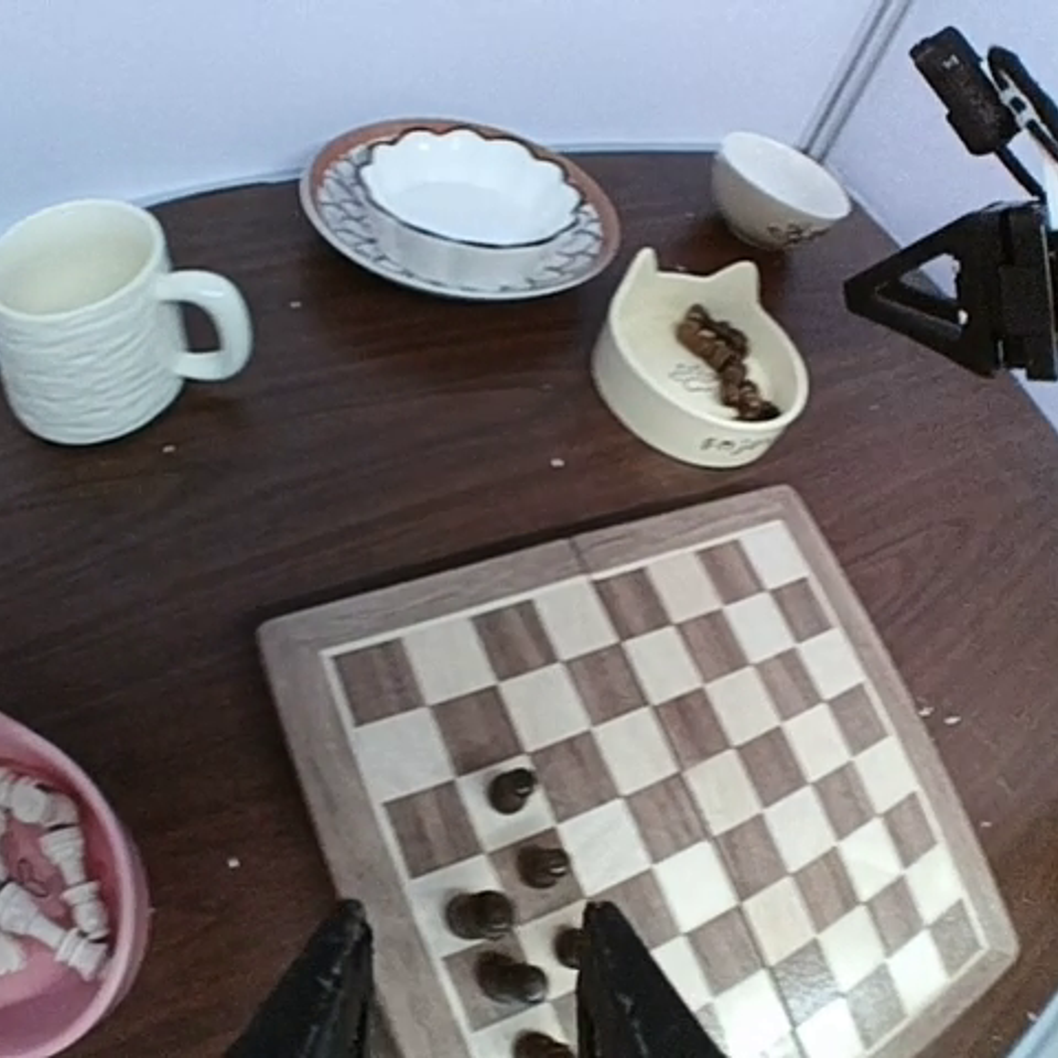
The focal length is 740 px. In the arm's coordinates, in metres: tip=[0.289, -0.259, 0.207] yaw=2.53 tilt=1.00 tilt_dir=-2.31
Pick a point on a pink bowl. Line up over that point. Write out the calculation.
Pink bowl: at (40, 1008)
Spot straight below the gripper: (380, 956)
Gap right in the image ~ -0.126 m
Gap up in the image ~ -0.037 m
Image right, in the arm's axes = (cos(yaw), sin(yaw)) = (cos(2.53), sin(2.53)) = (-0.819, 0.574)
Image up, in the arm's axes = (-sin(yaw), cos(yaw)) = (-0.574, -0.819)
Move = gap right * image right + gap up * image up = -0.126 * (-0.819, 0.574) + (-0.037) * (-0.574, -0.819) = (0.124, -0.042) m
Target = tip + move = (0.289, -0.259) + (0.124, -0.042) = (0.413, -0.301) m
Length of the move = sqrt(0.124**2 + (-0.042)**2) = 0.131 m
Lined up before moving (within 0.02 m)? 0.131 >= 0.02, so no
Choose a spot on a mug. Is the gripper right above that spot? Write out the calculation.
Mug: at (80, 287)
Spot straight below the gripper: (380, 956)
Gap right in the image ~ -0.184 m
Gap up in the image ~ 0.291 m
Image right, in the arm's axes = (cos(yaw), sin(yaw)) = (cos(2.53), sin(2.53)) = (-0.819, 0.574)
Image up, in the arm's axes = (-sin(yaw), cos(yaw)) = (-0.574, -0.819)
Move = gap right * image right + gap up * image up = -0.184 * (-0.819, 0.574) + 0.291 * (-0.574, -0.819) = (-0.016, -0.344) m
Target = tip + move = (0.289, -0.259) + (-0.016, -0.344) = (0.273, -0.603) m
Length of the move = sqrt((-0.016)**2 + (-0.344)**2) = 0.344 m
Lined up (within 0.02 m)? 0.344 >= 0.02, so no
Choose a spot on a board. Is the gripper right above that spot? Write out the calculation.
Board: at (686, 671)
Spot straight below the gripper: (380, 956)
Gap right in the image ~ 0.126 m
Gap up in the image ~ 0.119 m
Image right, in the arm's axes = (cos(yaw), sin(yaw)) = (cos(2.53), sin(2.53)) = (-0.819, 0.574)
Image up, in the arm's axes = (-sin(yaw), cos(yaw)) = (-0.574, -0.819)
Move = gap right * image right + gap up * image up = 0.126 * (-0.819, 0.574) + 0.119 * (-0.574, -0.819) = (-0.171, -0.025) m
Target = tip + move = (0.289, -0.259) + (-0.171, -0.025) = (0.118, -0.284) m
Length of the move = sqrt((-0.171)**2 + (-0.025)**2) = 0.173 m
Lined up (within 0.02 m)? 0.173 >= 0.02, so no
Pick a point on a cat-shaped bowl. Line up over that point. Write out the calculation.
Cat-shaped bowl: at (666, 406)
Spot straight below the gripper: (380, 956)
Gap right in the image ~ 0.132 m
Gap up in the image ~ 0.264 m
Image right, in the arm's axes = (cos(yaw), sin(yaw)) = (cos(2.53), sin(2.53)) = (-0.819, 0.574)
Image up, in the arm's axes = (-sin(yaw), cos(yaw)) = (-0.574, -0.819)
Move = gap right * image right + gap up * image up = 0.132 * (-0.819, 0.574) + 0.264 * (-0.574, -0.819) = (-0.260, -0.140) m
Target = tip + move = (0.289, -0.259) + (-0.260, -0.140) = (0.029, -0.399) m
Length of the move = sqrt((-0.260)**2 + (-0.140)**2) = 0.295 m
Lined up before moving (within 0.02 m)? 0.295 >= 0.02, so no
